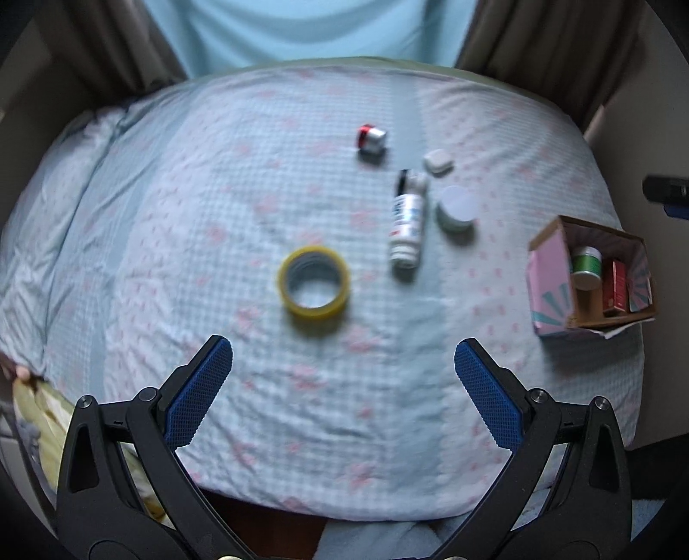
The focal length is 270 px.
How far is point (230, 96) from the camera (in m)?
0.555
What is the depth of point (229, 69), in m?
0.800
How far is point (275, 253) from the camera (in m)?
0.398
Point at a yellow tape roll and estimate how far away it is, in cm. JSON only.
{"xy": [309, 263], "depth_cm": 38.1}
